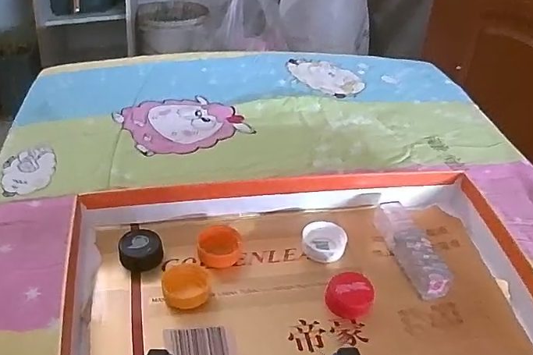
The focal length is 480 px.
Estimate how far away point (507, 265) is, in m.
0.314
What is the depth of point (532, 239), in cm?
36.4
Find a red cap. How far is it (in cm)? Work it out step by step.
Position in the image: (350, 292)
Edges: (325, 295), (374, 295)
Span in pixels = 374 - 325 = 49 px
Actual span ≈ 3.1 cm
Distance from the camera = focal length * actual span / span in pixels = 480 * 3.1 / 49 = 30.4 cm
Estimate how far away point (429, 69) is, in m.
0.611
